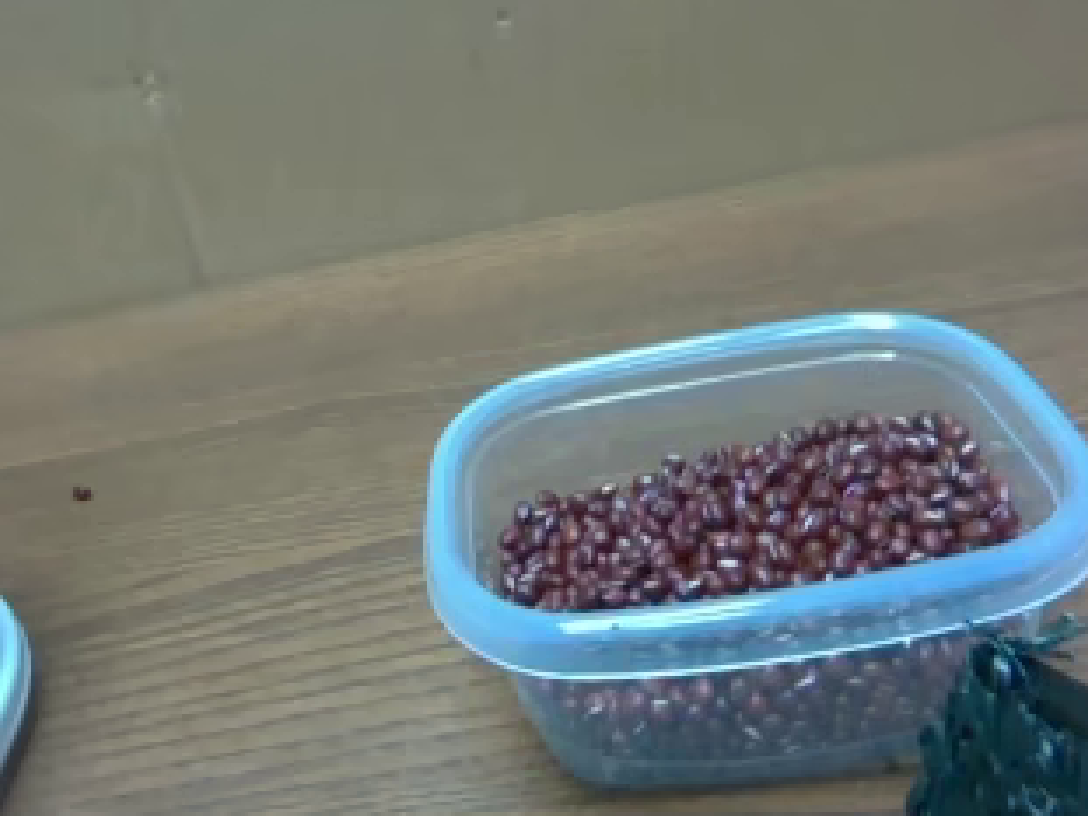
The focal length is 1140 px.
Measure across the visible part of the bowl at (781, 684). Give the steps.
Real size ≈ 12.1 cm
Edge pixels: (733, 334), (807, 776)
Size in pixels = √((807 - 733)² + (776 - 334)²) = 448 px
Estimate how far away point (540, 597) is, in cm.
30.6
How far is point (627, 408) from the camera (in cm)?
34.0
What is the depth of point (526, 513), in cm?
33.9
